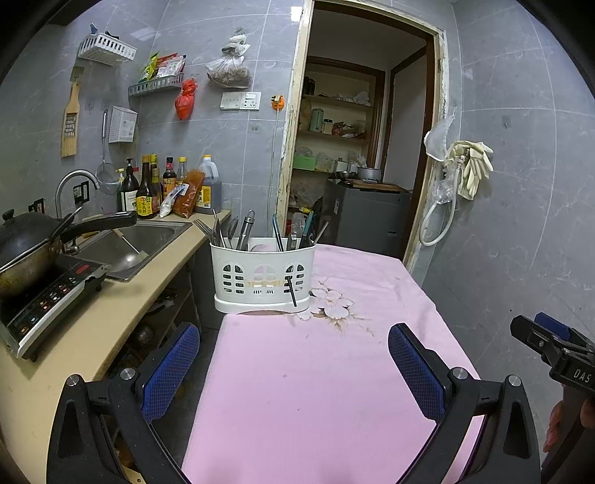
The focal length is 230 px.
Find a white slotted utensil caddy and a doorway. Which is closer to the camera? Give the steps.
White slotted utensil caddy: at (251, 281), depth ≈ 38.8 cm
Doorway: at (354, 103), depth ≈ 179.5 cm
Compare the depths: 38.8 < 179.5
Answer: white slotted utensil caddy
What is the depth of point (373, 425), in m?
0.230
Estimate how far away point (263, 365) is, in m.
0.313
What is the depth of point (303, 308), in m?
0.445
